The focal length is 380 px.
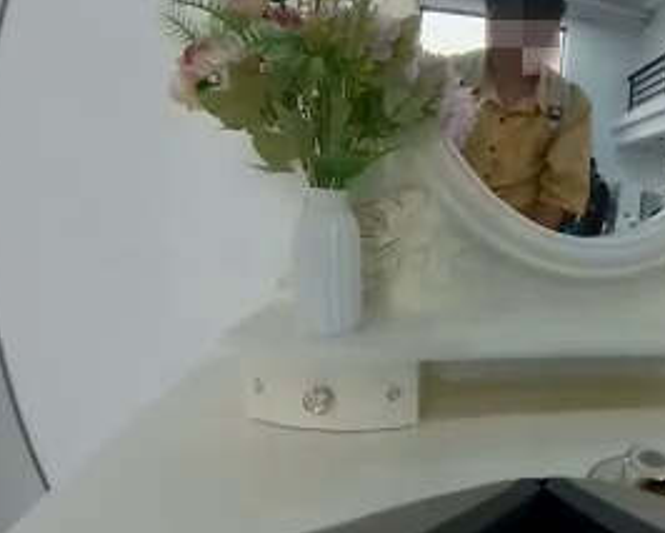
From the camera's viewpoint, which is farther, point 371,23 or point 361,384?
point 361,384

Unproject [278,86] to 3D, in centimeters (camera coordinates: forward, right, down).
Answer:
(29.6, -4.8, -13.4)

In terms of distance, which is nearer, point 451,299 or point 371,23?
point 371,23

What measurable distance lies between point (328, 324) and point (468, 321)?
142 mm

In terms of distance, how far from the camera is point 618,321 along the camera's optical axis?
0.335 meters

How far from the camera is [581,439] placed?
0.276 metres

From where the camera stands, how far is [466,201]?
0.384 m

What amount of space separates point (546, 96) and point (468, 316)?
27.6 cm

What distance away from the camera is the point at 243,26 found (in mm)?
270

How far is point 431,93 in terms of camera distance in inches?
12.57

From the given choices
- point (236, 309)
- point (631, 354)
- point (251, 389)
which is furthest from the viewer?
point (236, 309)

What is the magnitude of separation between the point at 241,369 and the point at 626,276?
426 mm

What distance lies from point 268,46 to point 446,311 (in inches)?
11.88

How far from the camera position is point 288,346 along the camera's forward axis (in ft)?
1.125

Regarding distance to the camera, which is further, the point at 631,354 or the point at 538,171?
the point at 538,171

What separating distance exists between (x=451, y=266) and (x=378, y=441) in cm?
19.9

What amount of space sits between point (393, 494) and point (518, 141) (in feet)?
1.249

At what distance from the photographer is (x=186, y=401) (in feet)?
1.403

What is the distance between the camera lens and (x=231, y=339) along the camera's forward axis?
1.199 ft

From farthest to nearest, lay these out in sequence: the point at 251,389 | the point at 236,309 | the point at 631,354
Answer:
1. the point at 236,309
2. the point at 251,389
3. the point at 631,354

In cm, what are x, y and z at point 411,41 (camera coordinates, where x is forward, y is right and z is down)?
(28.7, 4.9, -18.3)

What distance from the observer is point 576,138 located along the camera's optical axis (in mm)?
367

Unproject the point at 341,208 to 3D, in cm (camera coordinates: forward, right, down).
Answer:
(34.4, 0.6, -5.0)
